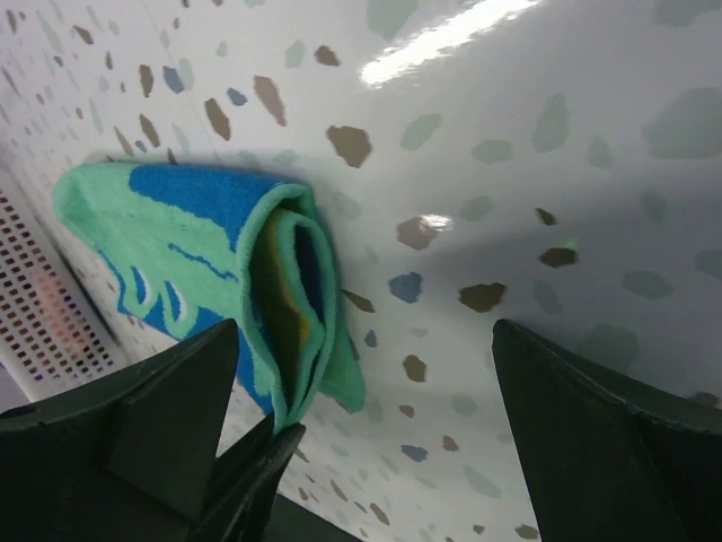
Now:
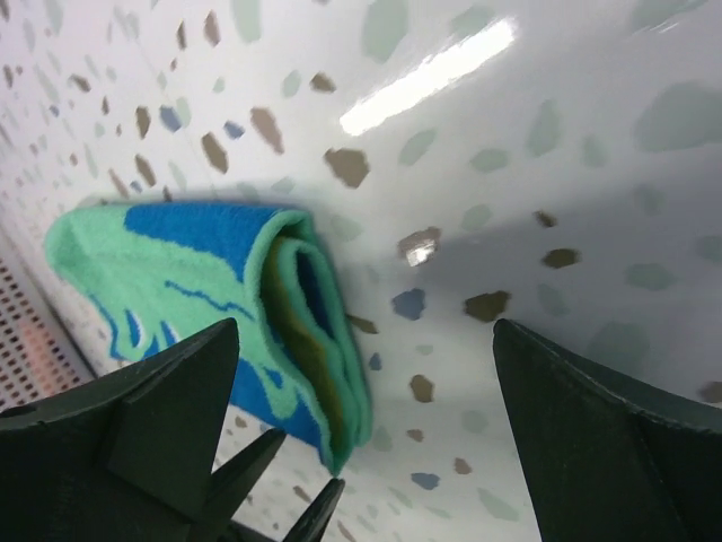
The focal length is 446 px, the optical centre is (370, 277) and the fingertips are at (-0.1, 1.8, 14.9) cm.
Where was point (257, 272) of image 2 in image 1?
[251, 245]
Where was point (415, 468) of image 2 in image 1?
[405, 440]
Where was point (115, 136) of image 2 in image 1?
[119, 92]
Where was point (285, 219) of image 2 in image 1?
[285, 192]
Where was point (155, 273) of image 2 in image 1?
[158, 235]
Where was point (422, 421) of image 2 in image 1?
[414, 399]
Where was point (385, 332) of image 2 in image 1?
[381, 312]
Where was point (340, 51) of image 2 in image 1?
[346, 24]
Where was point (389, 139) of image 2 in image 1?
[392, 121]
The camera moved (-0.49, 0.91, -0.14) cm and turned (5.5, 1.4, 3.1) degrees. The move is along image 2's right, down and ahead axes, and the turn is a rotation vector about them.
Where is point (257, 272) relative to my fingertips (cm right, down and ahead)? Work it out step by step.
Match in image 1: (251, 245)
Lens distortion: small
Without the rotation = (251, 245) rotated by (-5.5, -1.4, -3.1) degrees = (239, 295)
Shift in y = 295 - 272 = 23 px
Pixels from centre = 295 - 277 = 18 px
Depth = (focal length * move down - pixels from centre * move ahead) / shift = (446 * 0.91 - 18 * (-0.14)) / 23 = (405.86 - (-2.52)) / 23 = 408.38 / 23 = 17.8 cm
Right of the camera = (x - centre x) * depth / focal length = (257 - 370) * 17.8 / 446 = -4.5 cm
Down from the camera = (y - centre y) * depth / focal length = (272 - 277) * 17.8 / 446 = -0.2 cm
Offset = (right, down, depth) - fingertips = (-4.5, -0.2, 17.8) - (-0.1, 1.8, 14.9) = (-4.4, -2.0, 2.9) cm
Between the fingers? no
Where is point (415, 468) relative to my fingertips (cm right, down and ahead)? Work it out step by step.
Match in image 1: (405, 440)
Lens distortion: small
Without the rotation = (405, 440) rotated by (-5.5, -1.4, -3.1) degrees = (406, 488)
Shift in y = 488 - 468 = 20 px
Pixels from centre = 488 - 277 = 211 px
Depth = (focal length * move down - pixels from centre * move ahead) / shift = (446 * 0.91 - 211 * (-0.14)) / 20 = (405.86 - (-29.54)) / 20 = 435.4 / 20 = 21.8 cm
Right of the camera = (x - centre x) * depth / focal length = (415 - 370) * 21.8 / 446 = 2.2 cm
Down from the camera = (y - centre y) * depth / focal length = (468 - 277) * 21.8 / 446 = 9.3 cm
Offset = (right, down, depth) - fingertips = (2.2, 9.3, 21.8) - (-0.1, 1.8, 14.9) = (2.3, 7.5, 6.9) cm
Between the fingers? no
